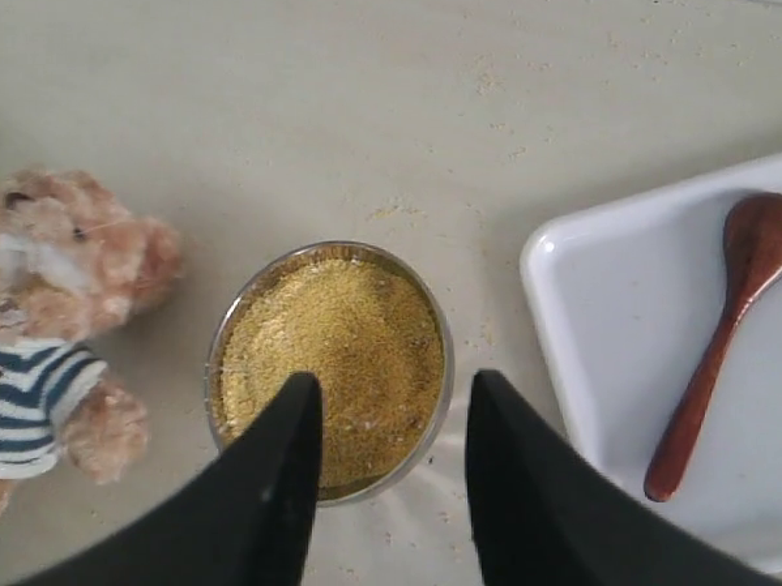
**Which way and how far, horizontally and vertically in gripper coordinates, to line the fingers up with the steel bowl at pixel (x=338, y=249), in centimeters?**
left by 3.1 and down by 5.9

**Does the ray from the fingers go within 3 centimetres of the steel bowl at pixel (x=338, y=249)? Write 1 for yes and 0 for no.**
0

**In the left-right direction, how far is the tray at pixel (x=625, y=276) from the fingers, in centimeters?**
right by 13.3

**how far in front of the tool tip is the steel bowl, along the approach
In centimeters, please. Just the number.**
24.2

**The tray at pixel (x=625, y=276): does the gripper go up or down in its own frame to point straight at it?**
down

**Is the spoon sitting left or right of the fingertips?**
right

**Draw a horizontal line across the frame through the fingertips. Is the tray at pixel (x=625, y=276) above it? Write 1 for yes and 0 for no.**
1

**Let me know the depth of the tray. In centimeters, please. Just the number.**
36.8

